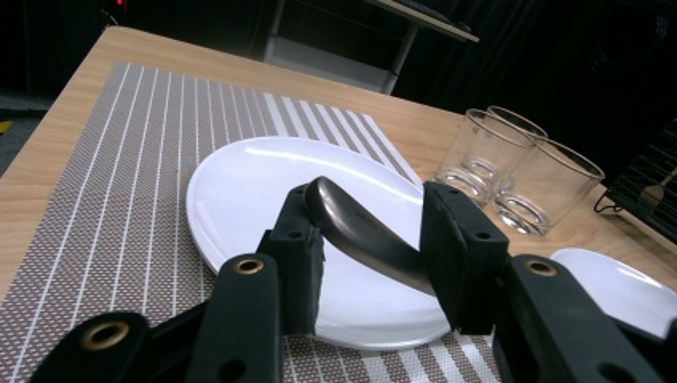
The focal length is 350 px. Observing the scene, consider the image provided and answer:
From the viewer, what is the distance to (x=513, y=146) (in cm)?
31.3

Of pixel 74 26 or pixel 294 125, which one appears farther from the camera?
pixel 74 26

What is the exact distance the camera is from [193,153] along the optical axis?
26.9cm

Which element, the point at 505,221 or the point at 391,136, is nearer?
the point at 505,221

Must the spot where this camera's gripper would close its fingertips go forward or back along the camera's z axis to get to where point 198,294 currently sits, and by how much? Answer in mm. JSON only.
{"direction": "forward", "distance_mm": 61}

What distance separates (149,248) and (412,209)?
199 millimetres

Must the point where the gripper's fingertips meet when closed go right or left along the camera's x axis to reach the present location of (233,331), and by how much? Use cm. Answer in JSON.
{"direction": "left", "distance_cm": 2.6}

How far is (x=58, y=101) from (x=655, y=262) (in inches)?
25.44

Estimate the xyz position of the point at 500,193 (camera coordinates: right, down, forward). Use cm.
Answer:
(17.3, 0.1, 37.2)

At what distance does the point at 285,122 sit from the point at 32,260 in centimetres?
25.4

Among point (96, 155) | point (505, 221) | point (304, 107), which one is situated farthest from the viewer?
point (304, 107)

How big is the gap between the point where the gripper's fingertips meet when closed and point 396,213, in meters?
0.182

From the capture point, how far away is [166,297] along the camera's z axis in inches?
6.61

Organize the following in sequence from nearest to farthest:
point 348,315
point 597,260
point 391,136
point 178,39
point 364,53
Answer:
point 348,315 < point 597,260 < point 391,136 < point 178,39 < point 364,53

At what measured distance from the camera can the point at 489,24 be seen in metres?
2.227

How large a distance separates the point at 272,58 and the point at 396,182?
1.681 metres

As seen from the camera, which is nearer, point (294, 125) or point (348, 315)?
point (348, 315)

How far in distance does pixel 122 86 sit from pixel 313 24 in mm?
1721

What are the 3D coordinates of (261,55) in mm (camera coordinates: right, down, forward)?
(-414, -728, 1825)

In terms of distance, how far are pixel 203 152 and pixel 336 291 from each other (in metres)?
0.157

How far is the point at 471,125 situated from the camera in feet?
1.070

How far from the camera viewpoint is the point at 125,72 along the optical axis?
0.335 meters

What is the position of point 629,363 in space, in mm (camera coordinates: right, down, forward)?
(40, 23, 47)

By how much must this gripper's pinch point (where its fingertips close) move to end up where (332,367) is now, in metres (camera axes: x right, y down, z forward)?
(-0.013, 0.078, 0.056)

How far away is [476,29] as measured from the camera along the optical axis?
7.286ft

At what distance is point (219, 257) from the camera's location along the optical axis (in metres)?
0.174

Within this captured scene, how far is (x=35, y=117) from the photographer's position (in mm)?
1151
